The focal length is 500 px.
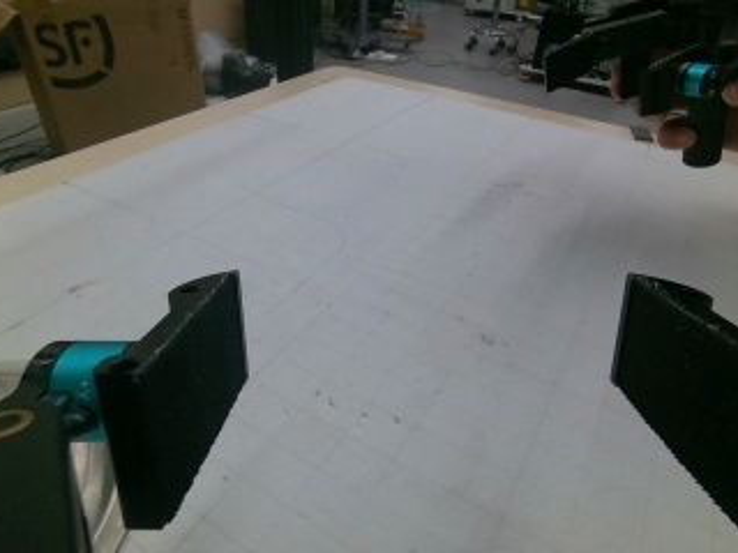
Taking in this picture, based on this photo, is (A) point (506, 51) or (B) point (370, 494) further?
(A) point (506, 51)

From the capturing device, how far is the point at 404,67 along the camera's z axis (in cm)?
310.0

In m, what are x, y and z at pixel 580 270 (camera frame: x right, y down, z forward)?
(0.139, -0.004, 0.326)

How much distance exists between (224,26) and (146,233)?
113.27 inches

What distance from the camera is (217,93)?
2306mm

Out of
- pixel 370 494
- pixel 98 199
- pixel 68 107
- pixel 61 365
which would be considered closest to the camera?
pixel 61 365

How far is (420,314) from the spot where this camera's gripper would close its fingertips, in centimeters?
17.2

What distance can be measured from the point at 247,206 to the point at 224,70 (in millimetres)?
2159

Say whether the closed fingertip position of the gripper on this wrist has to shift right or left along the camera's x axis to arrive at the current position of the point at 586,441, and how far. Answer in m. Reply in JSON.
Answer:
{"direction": "right", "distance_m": 0.083}

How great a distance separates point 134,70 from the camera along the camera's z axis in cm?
164.9

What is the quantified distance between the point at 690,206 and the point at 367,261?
29.2 cm

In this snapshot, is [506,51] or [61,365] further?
[506,51]

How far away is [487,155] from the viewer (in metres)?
0.472

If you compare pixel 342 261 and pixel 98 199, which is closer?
pixel 342 261

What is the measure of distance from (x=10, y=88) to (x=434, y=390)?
2.507 metres

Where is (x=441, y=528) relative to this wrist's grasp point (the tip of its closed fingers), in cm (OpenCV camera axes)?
(1.4, 8.8, 7.2)

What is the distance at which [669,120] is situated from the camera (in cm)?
33.0

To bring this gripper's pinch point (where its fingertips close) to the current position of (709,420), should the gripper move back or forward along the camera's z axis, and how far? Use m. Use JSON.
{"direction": "back", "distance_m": 0.038}

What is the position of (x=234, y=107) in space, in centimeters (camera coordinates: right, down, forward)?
(-14.8, -18.6, 55.0)

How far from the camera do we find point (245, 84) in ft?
7.390

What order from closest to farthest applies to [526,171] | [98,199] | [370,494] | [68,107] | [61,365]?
1. [61,365]
2. [370,494]
3. [98,199]
4. [526,171]
5. [68,107]

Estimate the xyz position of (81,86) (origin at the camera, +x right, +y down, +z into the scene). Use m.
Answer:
(-0.903, -0.599, 1.574)

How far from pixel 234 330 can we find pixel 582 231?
1.094 feet

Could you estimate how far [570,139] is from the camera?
0.525 m

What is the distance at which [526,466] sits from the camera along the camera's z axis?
20.7 cm

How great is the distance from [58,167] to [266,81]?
199.6 centimetres

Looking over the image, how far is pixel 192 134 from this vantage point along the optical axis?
479mm
